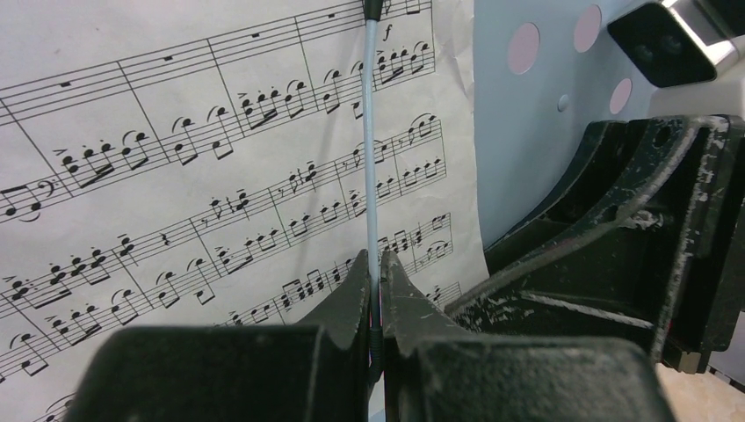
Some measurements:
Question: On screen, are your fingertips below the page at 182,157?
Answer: Yes.

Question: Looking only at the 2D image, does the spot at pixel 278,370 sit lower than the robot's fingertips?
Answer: Yes.

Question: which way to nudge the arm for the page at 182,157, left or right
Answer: Left.

